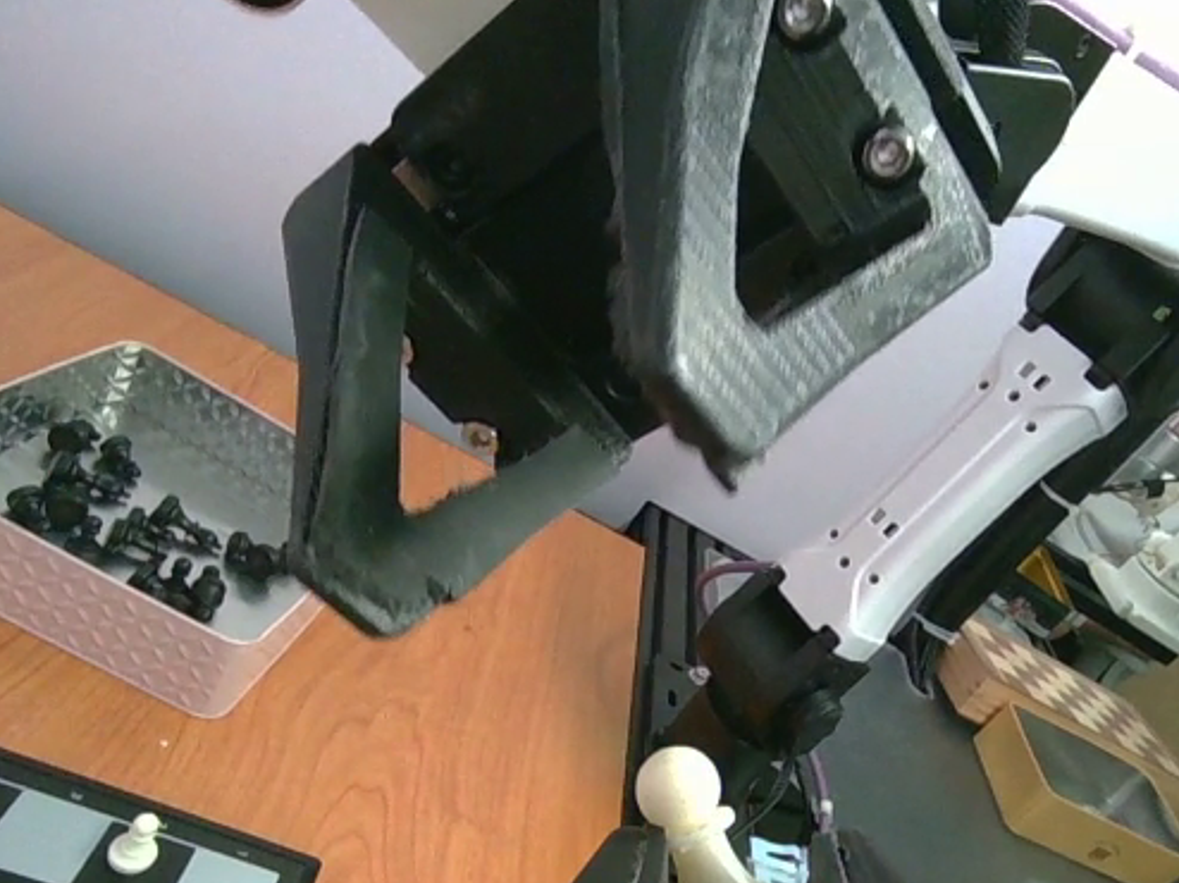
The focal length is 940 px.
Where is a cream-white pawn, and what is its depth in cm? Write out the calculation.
Location: (132, 850)
Edge pixels: (116, 869), (158, 827)
Size in pixels = sqrt((158 - 116)**2 + (869 - 827)**2) = 59 px
Physical size ~ 2.2 cm
Depth = focal length * physical size / size in pixels = 940 * 2.2 / 59 = 35.1 cm
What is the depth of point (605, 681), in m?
0.62
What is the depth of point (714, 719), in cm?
53.7
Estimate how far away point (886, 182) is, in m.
0.12
